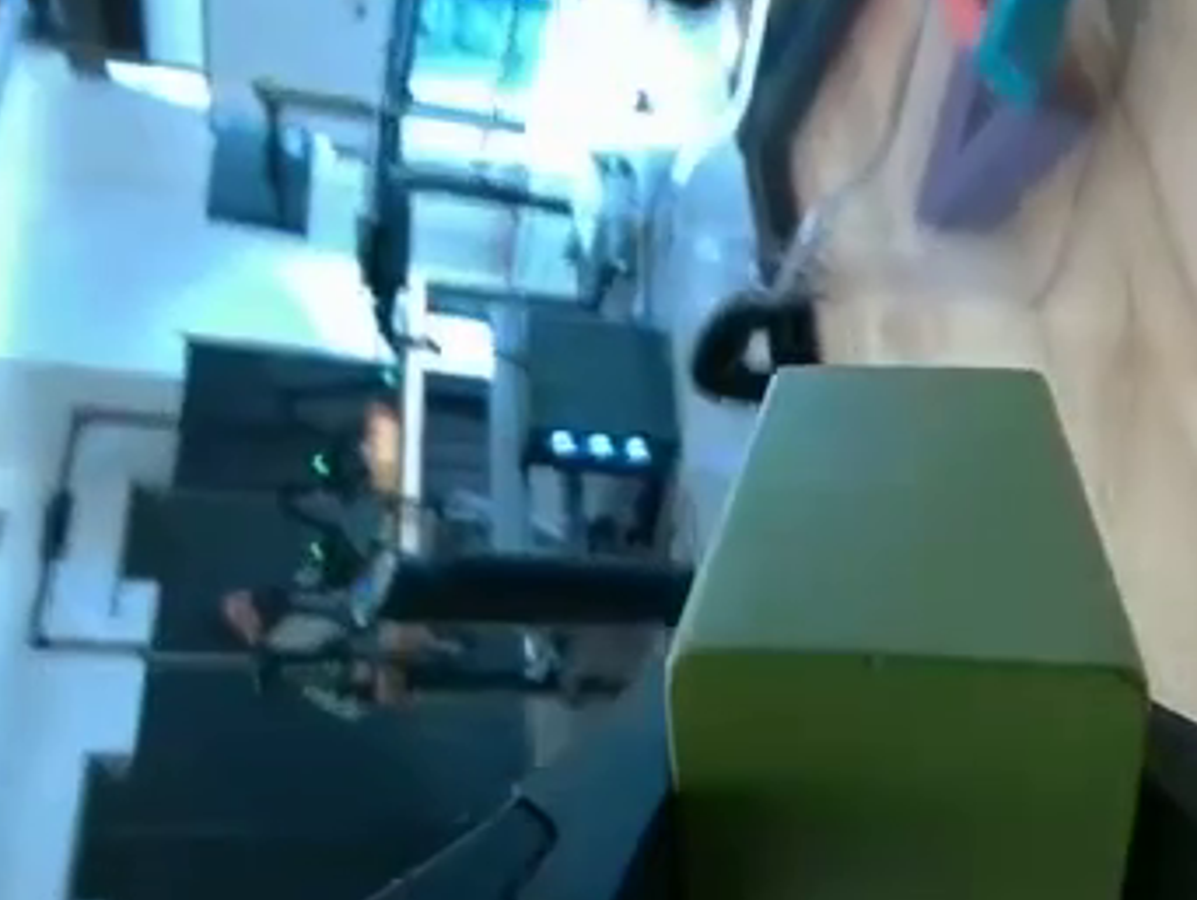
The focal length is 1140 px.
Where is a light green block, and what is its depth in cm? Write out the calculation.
Location: (908, 677)
Edge pixels: (670, 688), (1142, 688)
Span in the image = 1142 - 670 = 472 px
Real span ≈ 3.0 cm
Depth = focal length · real span / span in the image = 1140 · 3.0 / 472 = 7.2 cm
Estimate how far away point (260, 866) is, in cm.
352.9
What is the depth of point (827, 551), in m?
0.083
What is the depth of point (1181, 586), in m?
0.340
